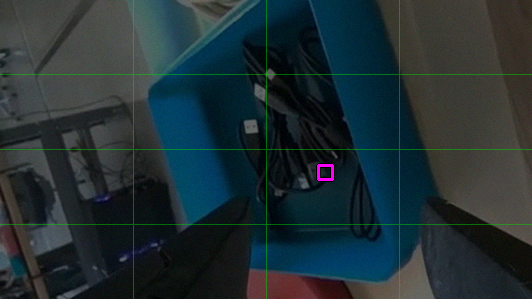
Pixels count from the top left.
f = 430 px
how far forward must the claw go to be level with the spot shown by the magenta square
22.5 centimetres
